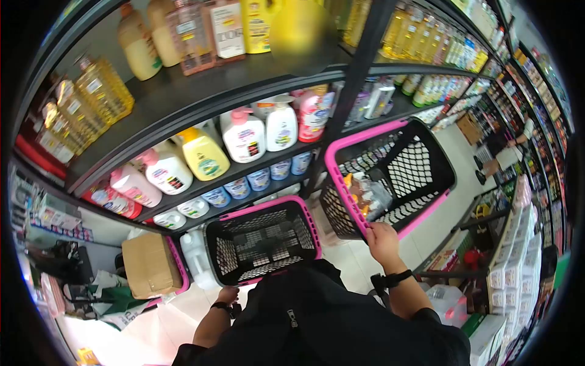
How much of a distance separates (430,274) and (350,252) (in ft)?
2.460

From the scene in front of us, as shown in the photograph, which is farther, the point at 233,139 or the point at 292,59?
the point at 233,139

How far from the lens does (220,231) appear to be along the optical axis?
101.1 centimetres

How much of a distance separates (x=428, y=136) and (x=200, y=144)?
2.946 ft

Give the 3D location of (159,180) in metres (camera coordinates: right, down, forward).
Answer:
(-0.385, 0.003, 0.439)

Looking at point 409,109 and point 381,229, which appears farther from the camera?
point 409,109

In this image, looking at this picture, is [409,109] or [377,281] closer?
[377,281]

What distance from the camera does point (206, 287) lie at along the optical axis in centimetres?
76.6

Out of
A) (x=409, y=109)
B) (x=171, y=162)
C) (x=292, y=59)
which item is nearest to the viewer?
(x=292, y=59)

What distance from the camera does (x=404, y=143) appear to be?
79.9 centimetres

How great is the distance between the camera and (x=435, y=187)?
0.684 meters

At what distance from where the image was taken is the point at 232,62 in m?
0.357

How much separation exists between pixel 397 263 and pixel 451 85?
1.137 metres

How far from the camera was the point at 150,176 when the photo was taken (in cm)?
42.1

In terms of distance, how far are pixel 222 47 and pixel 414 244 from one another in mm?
1795

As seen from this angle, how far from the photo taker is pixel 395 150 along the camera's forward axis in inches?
33.65

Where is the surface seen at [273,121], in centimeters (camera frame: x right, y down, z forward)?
(-5.8, -17.0, 52.5)

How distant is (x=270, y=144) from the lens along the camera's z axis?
2.003ft

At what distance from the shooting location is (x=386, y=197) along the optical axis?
97.3 cm

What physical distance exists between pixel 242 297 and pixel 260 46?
2.738 feet

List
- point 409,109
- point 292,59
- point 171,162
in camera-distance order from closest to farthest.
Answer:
point 292,59 < point 171,162 < point 409,109

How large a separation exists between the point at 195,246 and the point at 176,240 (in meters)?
0.132

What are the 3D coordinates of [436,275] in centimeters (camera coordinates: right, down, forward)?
(117.3, 78.4, 104.4)
